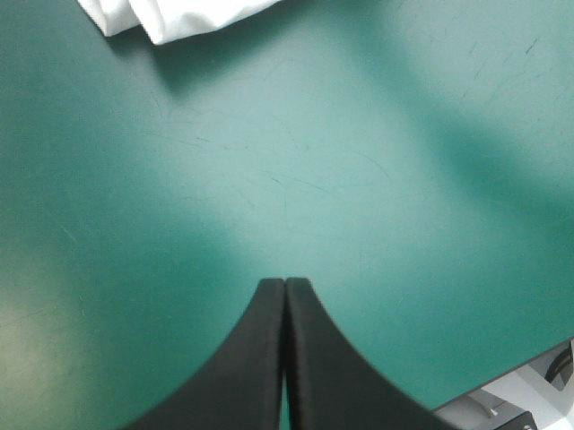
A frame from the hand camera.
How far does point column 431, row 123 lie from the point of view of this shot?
34.6 centimetres
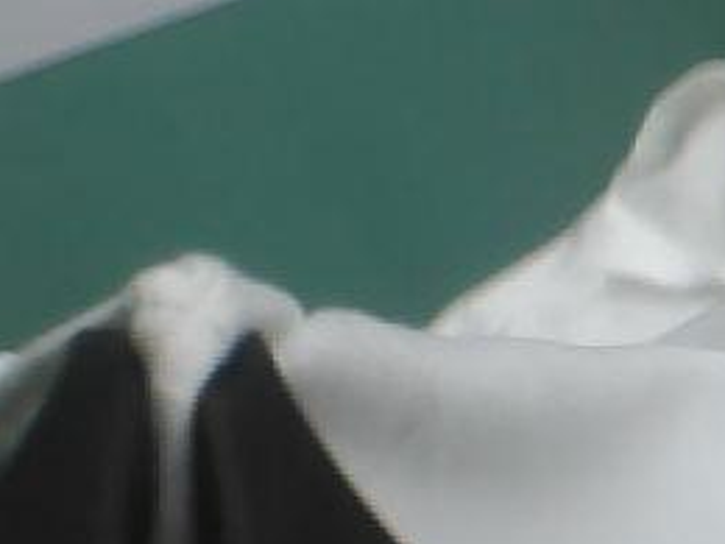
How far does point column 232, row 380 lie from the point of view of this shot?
10.7 centimetres
